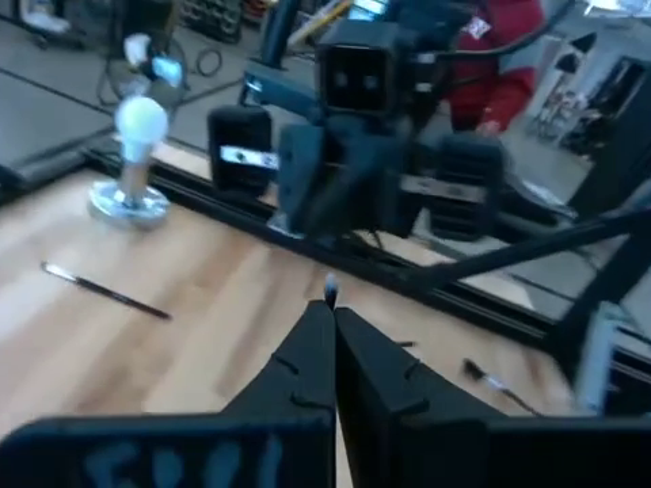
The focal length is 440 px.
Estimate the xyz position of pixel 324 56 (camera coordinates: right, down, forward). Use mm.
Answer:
(-1, -110, 259)

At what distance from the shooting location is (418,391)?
66 millimetres

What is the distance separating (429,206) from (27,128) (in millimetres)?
2659

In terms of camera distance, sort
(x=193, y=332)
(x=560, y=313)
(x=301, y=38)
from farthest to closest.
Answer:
(x=301, y=38) > (x=560, y=313) > (x=193, y=332)

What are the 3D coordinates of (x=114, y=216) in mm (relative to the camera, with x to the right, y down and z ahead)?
(-257, -34, 518)

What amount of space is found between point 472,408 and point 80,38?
4266 mm

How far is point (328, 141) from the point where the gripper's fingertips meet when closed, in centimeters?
18.6

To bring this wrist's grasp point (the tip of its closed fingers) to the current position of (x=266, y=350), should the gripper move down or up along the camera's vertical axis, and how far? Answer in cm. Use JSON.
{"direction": "down", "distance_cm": 8.9}

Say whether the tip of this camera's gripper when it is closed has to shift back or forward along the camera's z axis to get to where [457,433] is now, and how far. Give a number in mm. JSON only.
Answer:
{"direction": "back", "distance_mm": 65}

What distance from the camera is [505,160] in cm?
25.3

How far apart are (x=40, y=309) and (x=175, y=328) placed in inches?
4.83

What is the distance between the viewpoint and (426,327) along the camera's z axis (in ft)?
1.898

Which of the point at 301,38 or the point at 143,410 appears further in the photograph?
the point at 301,38

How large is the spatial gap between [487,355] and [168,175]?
0.510 m

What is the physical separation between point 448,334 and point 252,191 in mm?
379

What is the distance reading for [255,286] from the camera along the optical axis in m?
0.524

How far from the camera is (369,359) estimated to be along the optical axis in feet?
0.251

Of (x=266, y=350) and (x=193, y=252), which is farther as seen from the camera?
(x=193, y=252)

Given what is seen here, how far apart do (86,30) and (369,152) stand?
4161mm

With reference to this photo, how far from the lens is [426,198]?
0.272 meters

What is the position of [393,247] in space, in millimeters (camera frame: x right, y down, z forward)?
(105, 5, 691)

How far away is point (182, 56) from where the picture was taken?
119.19 inches

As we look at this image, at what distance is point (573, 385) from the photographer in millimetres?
582

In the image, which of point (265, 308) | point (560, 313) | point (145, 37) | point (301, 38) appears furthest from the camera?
point (145, 37)

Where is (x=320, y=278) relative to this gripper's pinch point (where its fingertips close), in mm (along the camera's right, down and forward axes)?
(-10, 26, 478)

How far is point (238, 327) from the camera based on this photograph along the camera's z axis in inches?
17.97

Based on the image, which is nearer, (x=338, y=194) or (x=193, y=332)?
(x=338, y=194)
